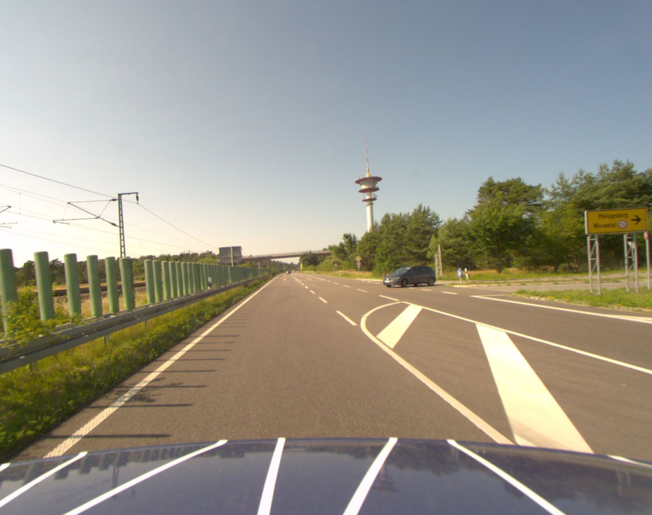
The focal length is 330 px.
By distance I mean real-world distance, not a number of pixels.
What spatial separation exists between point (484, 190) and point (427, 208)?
60.6ft

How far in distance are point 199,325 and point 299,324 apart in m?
2.98

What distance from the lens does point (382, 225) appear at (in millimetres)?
74173

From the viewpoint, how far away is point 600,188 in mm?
44620

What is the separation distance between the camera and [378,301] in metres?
16.1

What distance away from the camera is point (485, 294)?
18147 mm

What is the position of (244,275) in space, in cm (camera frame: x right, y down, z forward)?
(-744, 164, 2862)

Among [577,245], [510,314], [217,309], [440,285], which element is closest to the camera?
[510,314]

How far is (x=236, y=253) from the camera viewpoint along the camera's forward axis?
2896 centimetres

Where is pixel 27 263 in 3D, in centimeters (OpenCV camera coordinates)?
(-443, 9, 433)

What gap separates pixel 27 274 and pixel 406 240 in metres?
58.7

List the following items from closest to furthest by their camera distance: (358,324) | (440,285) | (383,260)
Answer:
(358,324) → (440,285) → (383,260)

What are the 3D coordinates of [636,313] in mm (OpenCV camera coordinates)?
(8732, 1652, 10706)

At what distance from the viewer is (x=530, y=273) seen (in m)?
35.3

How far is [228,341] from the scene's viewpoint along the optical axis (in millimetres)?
7469

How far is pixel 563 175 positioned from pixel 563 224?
19.6ft

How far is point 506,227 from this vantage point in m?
35.3

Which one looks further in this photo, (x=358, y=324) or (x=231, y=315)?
(x=231, y=315)

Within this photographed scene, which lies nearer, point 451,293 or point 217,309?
point 217,309

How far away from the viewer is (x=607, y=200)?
37614mm

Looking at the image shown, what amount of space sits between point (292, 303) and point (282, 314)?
3783 mm

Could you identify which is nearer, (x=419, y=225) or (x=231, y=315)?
(x=231, y=315)

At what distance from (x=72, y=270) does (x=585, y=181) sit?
4770cm
